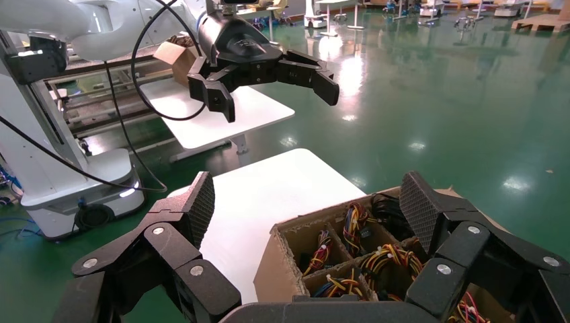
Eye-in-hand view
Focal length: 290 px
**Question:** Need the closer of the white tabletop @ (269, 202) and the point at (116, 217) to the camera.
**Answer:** The white tabletop @ (269, 202).

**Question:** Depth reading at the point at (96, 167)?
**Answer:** 1.80 m.

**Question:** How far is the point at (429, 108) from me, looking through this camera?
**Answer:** 2.86 m.

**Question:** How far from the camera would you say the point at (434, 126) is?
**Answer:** 2.56 m.

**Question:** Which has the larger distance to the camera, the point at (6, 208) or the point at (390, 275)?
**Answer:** The point at (6, 208).

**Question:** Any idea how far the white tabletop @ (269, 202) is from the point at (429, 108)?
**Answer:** 2.51 m.

